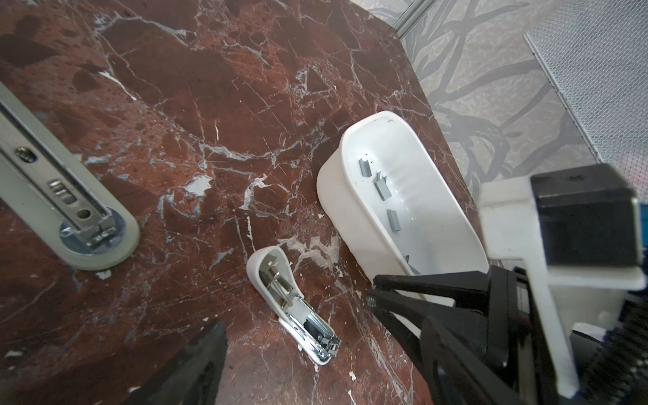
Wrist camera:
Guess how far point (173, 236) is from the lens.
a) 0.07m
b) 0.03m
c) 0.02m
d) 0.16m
d)
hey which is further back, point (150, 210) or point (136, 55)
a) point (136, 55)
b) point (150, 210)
a)
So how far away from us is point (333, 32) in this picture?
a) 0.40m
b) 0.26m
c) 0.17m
a)
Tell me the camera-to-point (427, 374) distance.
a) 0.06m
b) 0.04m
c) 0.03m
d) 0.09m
d)
